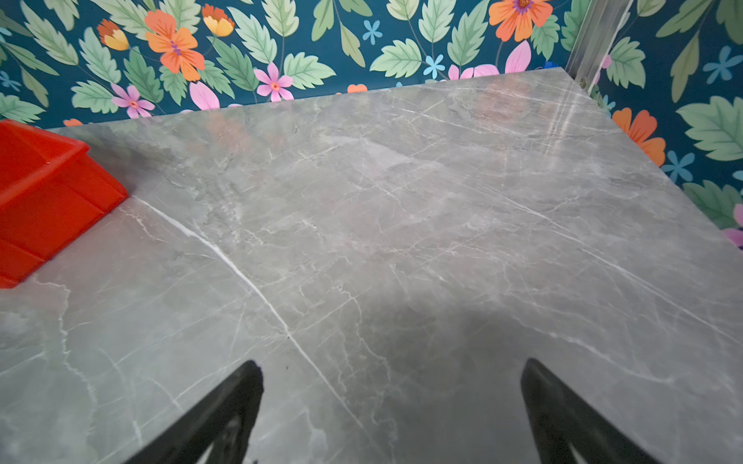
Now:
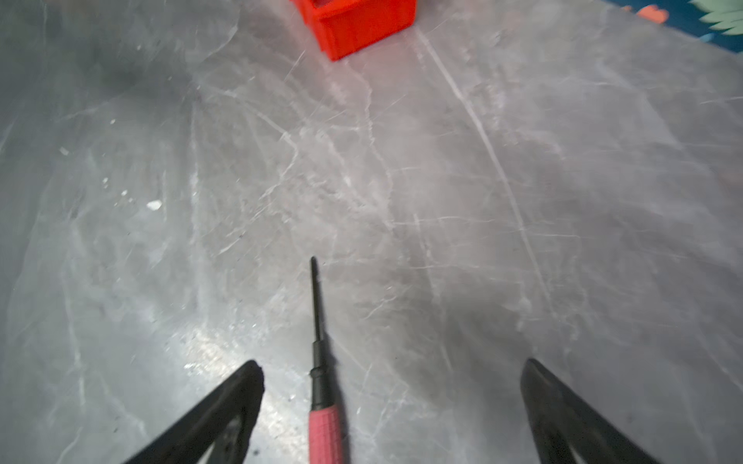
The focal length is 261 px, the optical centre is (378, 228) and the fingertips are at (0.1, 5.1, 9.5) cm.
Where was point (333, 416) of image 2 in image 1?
out of view
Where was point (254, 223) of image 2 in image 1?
out of view
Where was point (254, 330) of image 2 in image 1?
out of view
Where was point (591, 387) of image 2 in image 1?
out of view
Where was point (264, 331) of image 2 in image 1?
out of view
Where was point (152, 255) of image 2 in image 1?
out of view
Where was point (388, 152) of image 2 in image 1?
[93, 355]
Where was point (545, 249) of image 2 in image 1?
[324, 338]
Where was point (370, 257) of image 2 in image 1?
out of view
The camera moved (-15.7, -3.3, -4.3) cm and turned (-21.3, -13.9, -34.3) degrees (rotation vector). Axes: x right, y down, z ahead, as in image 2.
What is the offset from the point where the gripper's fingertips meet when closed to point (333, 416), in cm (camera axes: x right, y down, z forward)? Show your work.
In image 1: out of view, so can't triangulate
Estimated depth ≈ 18.5 cm
Right of the camera ≈ -3.2 cm
Down from the camera ≈ 12.5 cm
From the fingertips = (right, down, depth) - fingertips = (-3.2, 12.5, 18.5) - (0.1, 5.1, 9.5) = (-3.3, 7.4, 9.0) cm
Between the fingers? no
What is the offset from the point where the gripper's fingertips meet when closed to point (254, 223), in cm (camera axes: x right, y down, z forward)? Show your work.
In image 1: out of view, so can't triangulate
Estimated depth ≈ 24.5 cm
Right of the camera = (x - centre x) * depth / focal length = (254 - 378) * 24.5 / 261 = -11.6 cm
Down from the camera = (y - centre y) * depth / focal length = (223 - 228) * 24.5 / 261 = -0.5 cm
From the fingertips = (right, down, depth) - fingertips = (-11.6, -0.5, 24.5) - (0.1, 5.1, 9.5) = (-11.7, -5.6, 15.0) cm
Between the fingers? no
